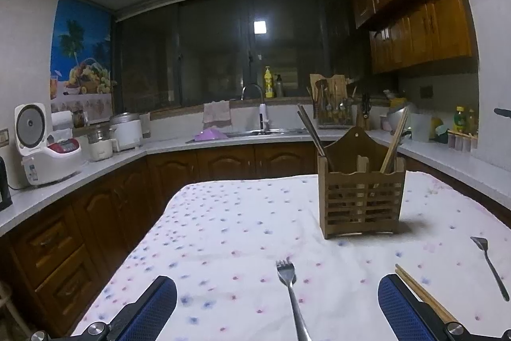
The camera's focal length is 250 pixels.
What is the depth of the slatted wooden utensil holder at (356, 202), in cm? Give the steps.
True size ≈ 13.0 cm
Opposite edges: (361, 156), (362, 232)
Size in the image = sqrt((362 - 361)^2 + (232 - 156)^2) = 76 px
Depth = focal length * true size / size in the image = 250 * 13.0 / 76 = 42.8 cm
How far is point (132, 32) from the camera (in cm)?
164.5
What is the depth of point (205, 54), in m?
1.799
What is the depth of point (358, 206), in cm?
39.7
